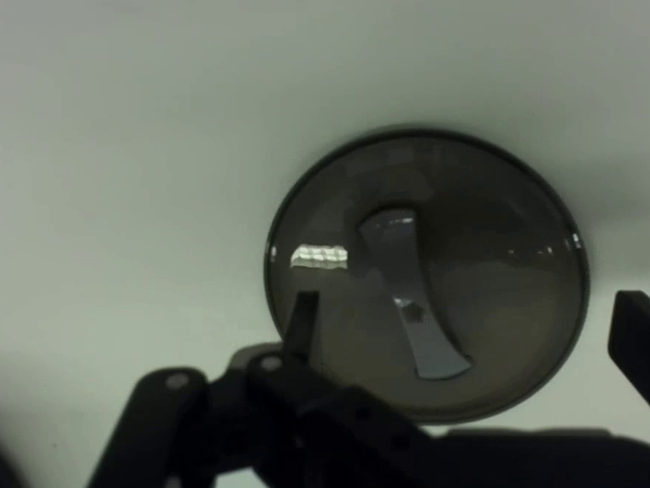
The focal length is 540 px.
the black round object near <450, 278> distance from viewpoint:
18.6 centimetres
